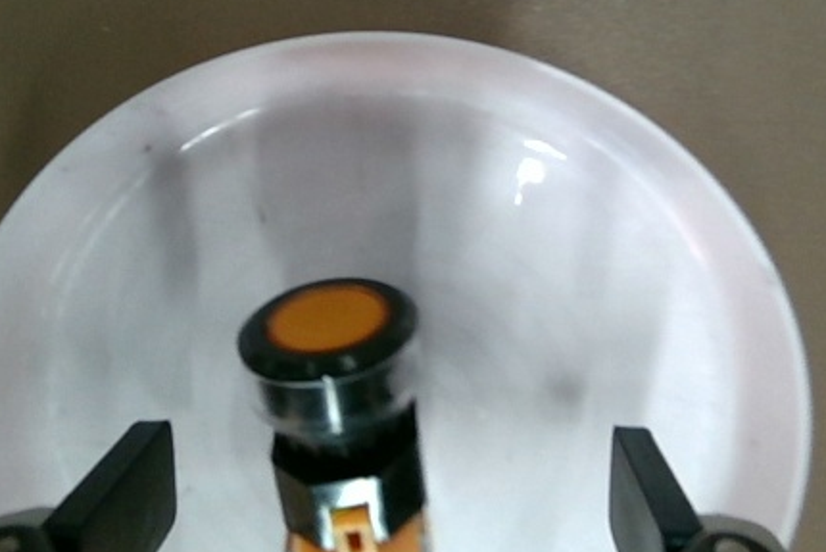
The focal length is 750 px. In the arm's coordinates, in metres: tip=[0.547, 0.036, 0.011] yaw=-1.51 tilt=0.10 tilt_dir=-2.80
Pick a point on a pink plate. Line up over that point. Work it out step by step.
Pink plate: at (598, 249)
Going straight down, the gripper lands at: (399, 445)
Error right in the image: about 0.045 m
Error up in the image: about 0.041 m
Image right, in the arm's axes = (cos(yaw), sin(yaw)) = (cos(-1.51), sin(-1.51)) = (0.061, -0.998)
Image up, in the arm's axes = (-sin(yaw), cos(yaw)) = (0.998, 0.061)
Move = error right * image right + error up * image up = 0.045 * (0.061, -0.998) + 0.041 * (0.998, 0.061) = (0.044, -0.042) m
Goal = tip + move = (0.547, 0.036) + (0.044, -0.042) = (0.591, -0.006) m
Distance to move = sqrt(0.044^2 + (-0.042)^2) = 0.061 m
Already lined up (within 0.02 m)? 0.061 >= 0.02, so no
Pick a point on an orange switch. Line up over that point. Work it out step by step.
Orange switch: at (333, 439)
Going straight down, the gripper lands at: (399, 445)
Error right in the image: about -0.011 m
Error up in the image: about 0.017 m
Image right, in the arm's axes = (cos(yaw), sin(yaw)) = (cos(-1.51), sin(-1.51)) = (0.061, -0.998)
Image up, in the arm's axes = (-sin(yaw), cos(yaw)) = (0.998, 0.061)
Move = error right * image right + error up * image up = -0.011 * (0.061, -0.998) + 0.017 * (0.998, 0.061) = (0.016, 0.012) m
Goal = tip + move = (0.547, 0.036) + (0.016, 0.012) = (0.563, 0.048) m
Distance to move = sqrt(0.016^2 + 0.012^2) = 0.02000 m
Already lined up (within 0.02 m)? 0.02000 >= 0.02, so no
